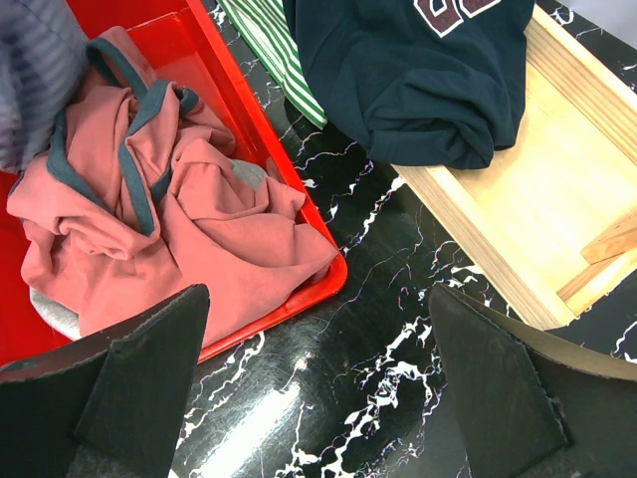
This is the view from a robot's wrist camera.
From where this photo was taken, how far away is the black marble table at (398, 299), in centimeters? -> 39.1 centimeters
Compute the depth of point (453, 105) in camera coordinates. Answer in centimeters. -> 34.8 centimeters
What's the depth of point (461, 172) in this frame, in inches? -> 16.8 inches
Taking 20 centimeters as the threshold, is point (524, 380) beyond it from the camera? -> no
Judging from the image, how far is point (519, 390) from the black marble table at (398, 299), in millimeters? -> 311 millimeters
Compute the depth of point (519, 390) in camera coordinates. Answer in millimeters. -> 82 millimeters
